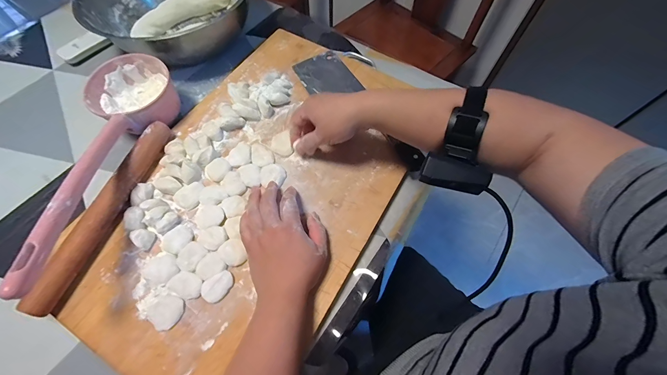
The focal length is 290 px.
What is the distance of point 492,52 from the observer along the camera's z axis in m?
1.21

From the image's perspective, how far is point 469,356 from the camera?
252 mm

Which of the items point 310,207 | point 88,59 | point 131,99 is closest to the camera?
point 310,207

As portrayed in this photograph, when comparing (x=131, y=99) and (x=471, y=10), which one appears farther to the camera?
(x=471, y=10)

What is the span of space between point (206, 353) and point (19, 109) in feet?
1.82

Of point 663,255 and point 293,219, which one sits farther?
point 293,219

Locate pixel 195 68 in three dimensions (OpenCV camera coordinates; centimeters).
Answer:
(-26.0, -22.5, 53.7)

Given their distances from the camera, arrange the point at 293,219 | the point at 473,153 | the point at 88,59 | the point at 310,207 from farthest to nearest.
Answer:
the point at 88,59
the point at 310,207
the point at 293,219
the point at 473,153

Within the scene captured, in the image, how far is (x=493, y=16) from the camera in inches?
41.66

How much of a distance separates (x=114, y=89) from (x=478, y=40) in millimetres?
1267

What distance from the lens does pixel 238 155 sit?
1.392 ft

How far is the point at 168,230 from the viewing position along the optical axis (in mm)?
372

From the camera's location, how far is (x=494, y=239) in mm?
1175

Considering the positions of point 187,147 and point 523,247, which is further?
point 523,247

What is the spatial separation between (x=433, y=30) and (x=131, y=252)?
1.21 metres

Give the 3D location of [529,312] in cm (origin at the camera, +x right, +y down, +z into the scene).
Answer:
(17.4, 11.0, 25.3)

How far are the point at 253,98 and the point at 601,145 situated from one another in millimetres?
436

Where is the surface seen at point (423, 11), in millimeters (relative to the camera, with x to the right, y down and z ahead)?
(356, -694, 1122)

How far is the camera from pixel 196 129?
1.486ft

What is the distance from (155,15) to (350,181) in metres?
0.52

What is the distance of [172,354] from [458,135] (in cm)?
39.6

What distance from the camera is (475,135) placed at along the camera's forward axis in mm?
296

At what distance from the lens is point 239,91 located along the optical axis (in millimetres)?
466
